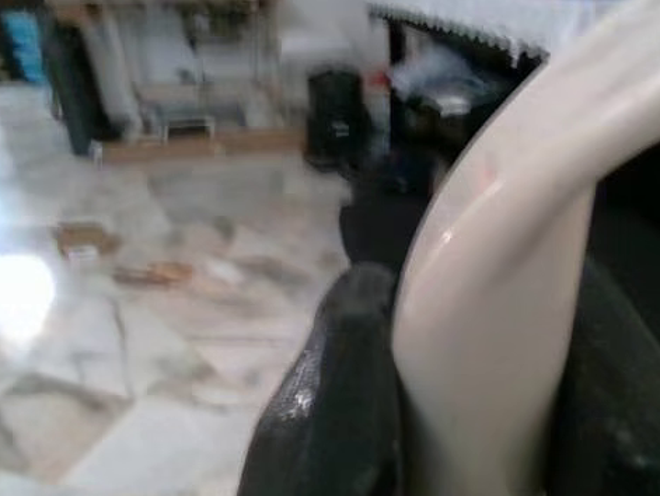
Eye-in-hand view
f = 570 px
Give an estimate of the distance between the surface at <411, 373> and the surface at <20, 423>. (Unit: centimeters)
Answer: ~132.8 cm
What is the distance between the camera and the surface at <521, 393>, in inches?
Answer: ~2.4 in
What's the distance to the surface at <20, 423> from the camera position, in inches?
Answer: ~46.4 in
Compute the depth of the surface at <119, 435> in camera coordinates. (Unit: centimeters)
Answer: ~112.9 cm
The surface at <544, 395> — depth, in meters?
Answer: ~0.063 m
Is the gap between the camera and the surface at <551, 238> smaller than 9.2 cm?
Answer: Yes
